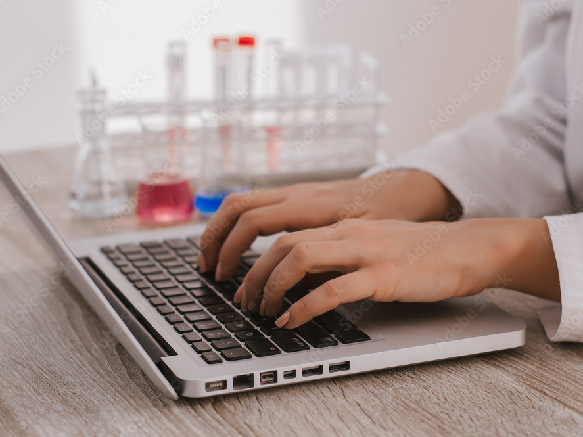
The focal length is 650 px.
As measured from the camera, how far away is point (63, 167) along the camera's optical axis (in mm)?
1306

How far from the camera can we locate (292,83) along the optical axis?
1.20 metres

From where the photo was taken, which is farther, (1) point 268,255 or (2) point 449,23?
(2) point 449,23

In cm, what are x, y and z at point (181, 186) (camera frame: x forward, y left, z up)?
(100, 17, 5)

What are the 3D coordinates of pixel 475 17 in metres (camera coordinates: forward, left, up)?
(2.26, -0.64, 0.70)

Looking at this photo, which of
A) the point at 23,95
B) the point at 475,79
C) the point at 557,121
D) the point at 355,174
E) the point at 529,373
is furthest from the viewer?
the point at 23,95

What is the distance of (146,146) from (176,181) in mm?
83

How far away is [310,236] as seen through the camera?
583 mm

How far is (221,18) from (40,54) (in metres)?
0.90

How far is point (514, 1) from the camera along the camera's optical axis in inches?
83.1

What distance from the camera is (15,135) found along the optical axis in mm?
3189

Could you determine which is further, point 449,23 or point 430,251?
point 449,23

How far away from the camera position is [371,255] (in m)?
0.56

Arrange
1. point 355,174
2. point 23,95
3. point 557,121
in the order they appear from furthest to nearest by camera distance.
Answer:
1. point 23,95
2. point 355,174
3. point 557,121

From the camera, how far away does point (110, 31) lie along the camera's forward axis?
125 inches

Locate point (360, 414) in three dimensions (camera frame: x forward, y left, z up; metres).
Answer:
(0.46, -0.05, -0.14)

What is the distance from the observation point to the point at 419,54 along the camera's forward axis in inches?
102

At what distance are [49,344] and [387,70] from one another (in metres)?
2.45

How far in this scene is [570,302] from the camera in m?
0.55

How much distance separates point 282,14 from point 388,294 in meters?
3.04

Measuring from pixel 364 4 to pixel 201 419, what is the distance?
2.68 m

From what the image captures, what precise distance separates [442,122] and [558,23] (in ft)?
5.44
